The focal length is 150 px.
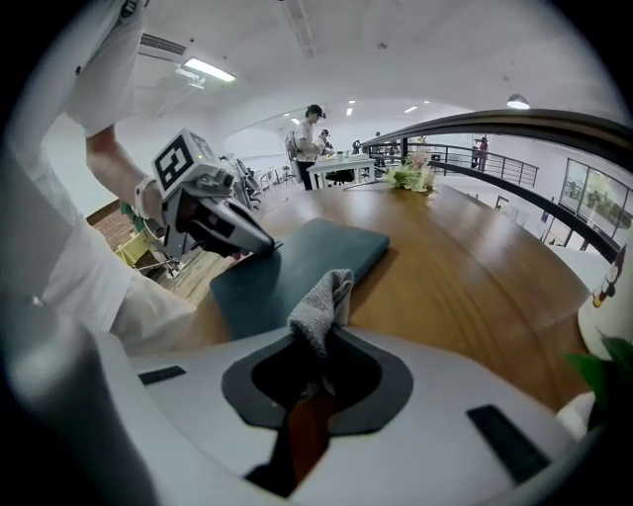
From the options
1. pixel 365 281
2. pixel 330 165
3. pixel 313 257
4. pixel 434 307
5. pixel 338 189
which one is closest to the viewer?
pixel 434 307

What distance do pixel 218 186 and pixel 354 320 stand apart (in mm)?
233

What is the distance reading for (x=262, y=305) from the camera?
137mm

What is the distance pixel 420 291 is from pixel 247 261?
0.218m

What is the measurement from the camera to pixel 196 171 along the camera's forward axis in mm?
129

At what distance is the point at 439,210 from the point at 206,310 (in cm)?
44.9

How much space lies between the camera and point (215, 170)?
164mm

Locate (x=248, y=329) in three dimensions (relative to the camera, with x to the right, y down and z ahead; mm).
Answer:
(-64, 71, 120)

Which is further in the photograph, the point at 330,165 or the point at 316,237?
the point at 330,165

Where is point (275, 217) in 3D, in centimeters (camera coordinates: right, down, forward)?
(-12.2, -9.1, 39.7)

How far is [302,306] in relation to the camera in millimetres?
100

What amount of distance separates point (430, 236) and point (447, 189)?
0.355 metres

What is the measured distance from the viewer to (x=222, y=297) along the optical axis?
155 mm

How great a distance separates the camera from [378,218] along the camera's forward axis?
0.280 metres

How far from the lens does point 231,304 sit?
5.68 inches

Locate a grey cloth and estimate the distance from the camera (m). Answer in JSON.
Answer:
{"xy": [323, 305], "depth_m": 0.102}

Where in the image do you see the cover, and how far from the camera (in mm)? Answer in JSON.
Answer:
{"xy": [298, 262], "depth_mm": 182}

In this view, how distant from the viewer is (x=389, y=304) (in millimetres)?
129

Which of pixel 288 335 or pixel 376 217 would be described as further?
pixel 376 217
